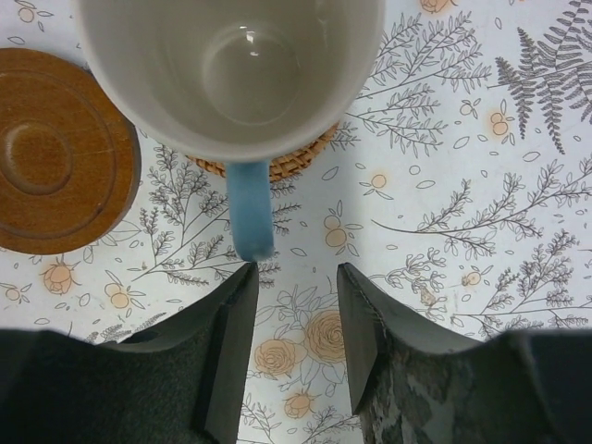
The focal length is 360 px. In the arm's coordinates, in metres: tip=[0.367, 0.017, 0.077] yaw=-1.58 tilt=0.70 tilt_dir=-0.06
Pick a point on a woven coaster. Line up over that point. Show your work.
Woven coaster: pixel (290, 164)
Going straight down, the gripper lands at: (293, 236)
Gap right in the picture ≈ -0.002 m
Gap up in the picture ≈ 0.043 m
Picture right, in the arm's axes = (cos(yaw), sin(yaw)) = (cos(-1.58), sin(-1.58)) = (-0.009, -1.000)
Picture up, in the arm's axes = (-sin(yaw), cos(yaw)) = (1.000, -0.009)
Move = gap right × picture right + gap up × picture up = -0.002 × (-0.009, -1.000) + 0.043 × (1.000, -0.009) = (0.043, 0.002) m
Target = tip + move = (0.367, 0.017) + (0.043, 0.002) = (0.410, 0.019) m
Length of the move = √(0.043² + 0.002²) = 0.043 m
Lined up to begin with (within 0.02 m)? 0.043 ≥ 0.02, so no
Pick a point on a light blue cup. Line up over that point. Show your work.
Light blue cup: pixel (233, 82)
Going straight down, the gripper lands at: (293, 236)
Gap right in the picture ≈ -0.033 m
Gap up in the picture ≈ 0.087 m
Picture right, in the arm's axes = (cos(yaw), sin(yaw)) = (cos(-1.58), sin(-1.58)) = (-0.009, -1.000)
Picture up, in the arm's axes = (-sin(yaw), cos(yaw)) = (1.000, -0.009)
Move = gap right × picture right + gap up × picture up = -0.033 × (-0.009, -1.000) + 0.087 × (1.000, -0.009) = (0.087, 0.032) m
Target = tip + move = (0.367, 0.017) + (0.087, 0.032) = (0.454, 0.049) m
Length of the move = √(0.087² + 0.032²) = 0.093 m
Lined up to begin with (within 0.02 m)? 0.093 ≥ 0.02, so no
